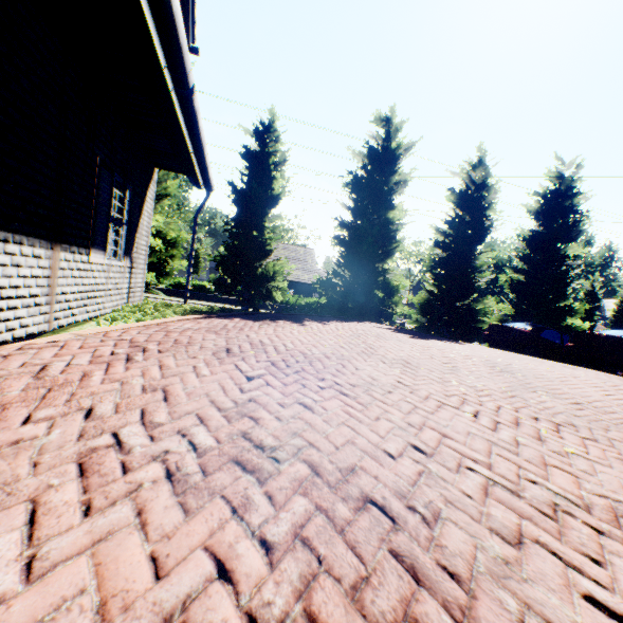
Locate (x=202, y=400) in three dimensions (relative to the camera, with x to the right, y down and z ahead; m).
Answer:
(-0.95, 0.79, 2.97)

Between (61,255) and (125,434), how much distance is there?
3531mm

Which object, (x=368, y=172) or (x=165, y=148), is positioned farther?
(x=368, y=172)

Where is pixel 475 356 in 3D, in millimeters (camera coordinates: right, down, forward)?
(3519, 984, 7155)

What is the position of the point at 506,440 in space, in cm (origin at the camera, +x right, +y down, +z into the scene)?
(179, 119, 303)

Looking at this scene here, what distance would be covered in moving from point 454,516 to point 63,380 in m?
3.22

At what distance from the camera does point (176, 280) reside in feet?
107

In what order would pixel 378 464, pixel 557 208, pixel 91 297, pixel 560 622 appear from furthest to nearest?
1. pixel 557 208
2. pixel 91 297
3. pixel 378 464
4. pixel 560 622

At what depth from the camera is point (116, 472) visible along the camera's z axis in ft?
5.94

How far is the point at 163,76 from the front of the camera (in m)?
4.08

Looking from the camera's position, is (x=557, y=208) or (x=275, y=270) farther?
(x=557, y=208)

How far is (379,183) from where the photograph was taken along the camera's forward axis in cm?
1622

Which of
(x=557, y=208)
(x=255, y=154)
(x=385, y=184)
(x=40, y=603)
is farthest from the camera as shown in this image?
(x=557, y=208)

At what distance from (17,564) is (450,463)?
2424 millimetres

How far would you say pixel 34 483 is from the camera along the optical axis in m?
1.64

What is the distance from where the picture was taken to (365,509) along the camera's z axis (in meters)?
1.79

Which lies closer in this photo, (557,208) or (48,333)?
(48,333)

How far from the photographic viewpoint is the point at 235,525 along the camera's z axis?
1.55 metres

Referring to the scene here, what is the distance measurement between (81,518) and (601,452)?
407 centimetres

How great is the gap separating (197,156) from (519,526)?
7.09 metres

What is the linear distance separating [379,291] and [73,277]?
12.1 meters

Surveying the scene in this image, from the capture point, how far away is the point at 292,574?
1322 millimetres

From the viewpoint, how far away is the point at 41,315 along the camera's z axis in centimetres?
429
